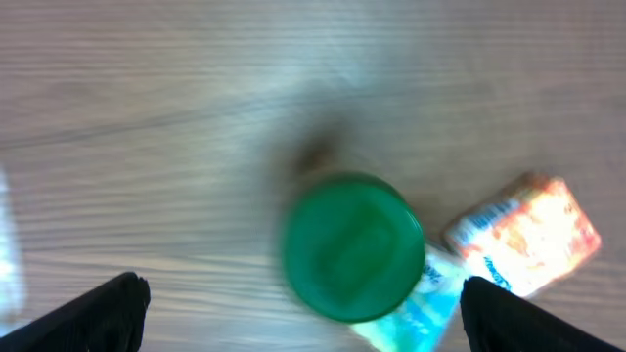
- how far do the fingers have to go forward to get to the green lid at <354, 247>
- It's 4 cm.
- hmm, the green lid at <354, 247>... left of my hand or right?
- Right!
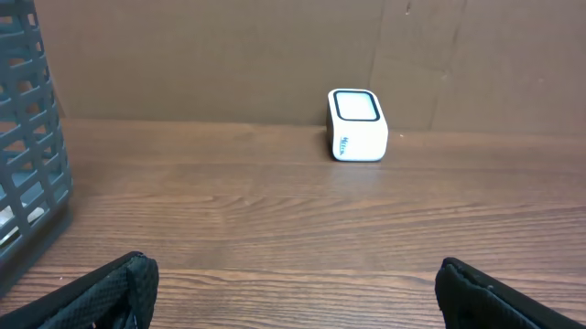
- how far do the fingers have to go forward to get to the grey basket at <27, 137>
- It's 17 cm.
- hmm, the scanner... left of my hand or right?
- Right!
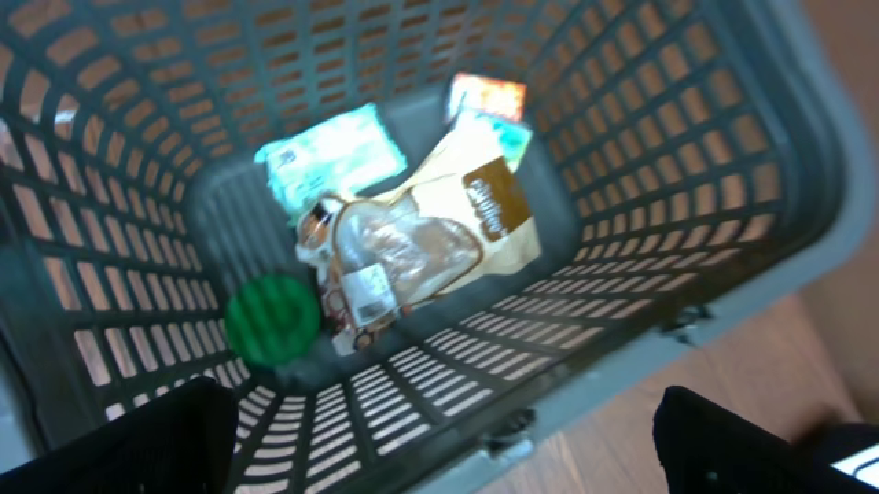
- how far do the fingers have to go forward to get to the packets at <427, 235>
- It's 29 cm.
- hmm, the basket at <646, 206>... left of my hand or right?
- Right!
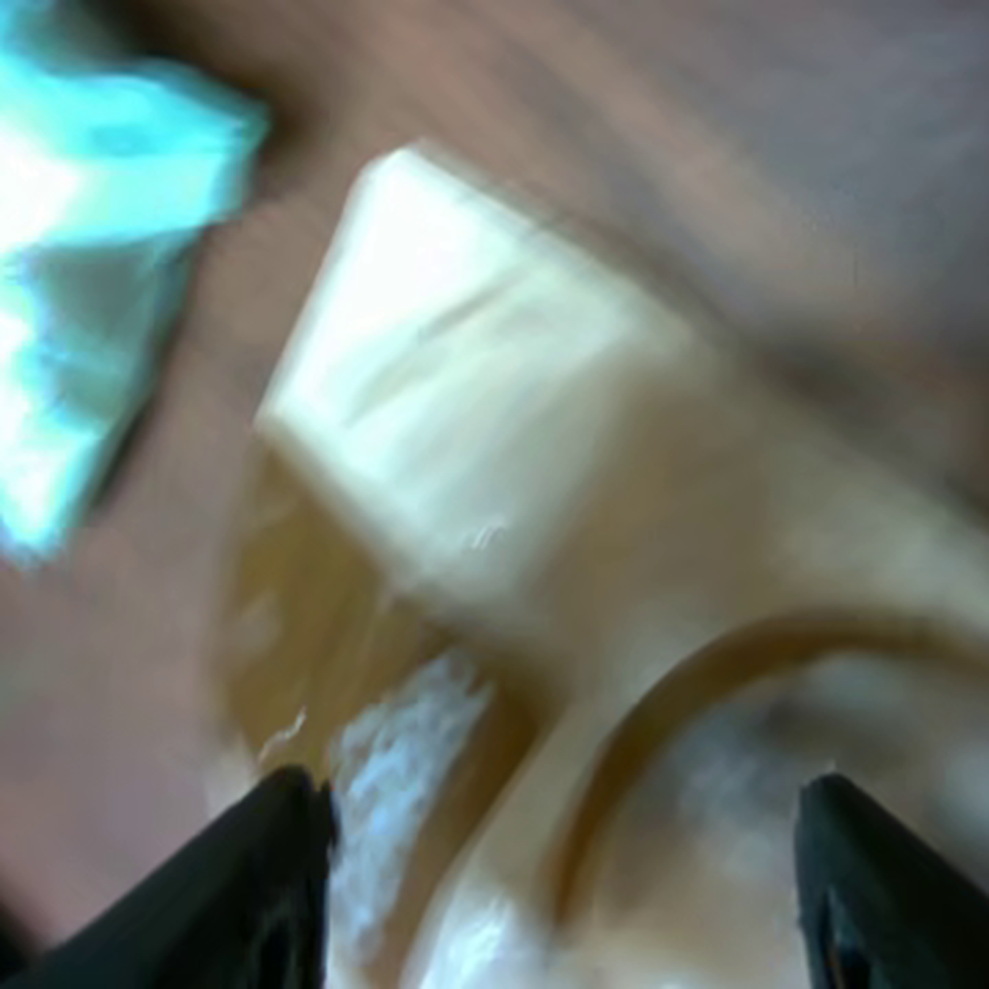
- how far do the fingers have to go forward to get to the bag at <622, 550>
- It's 3 cm.
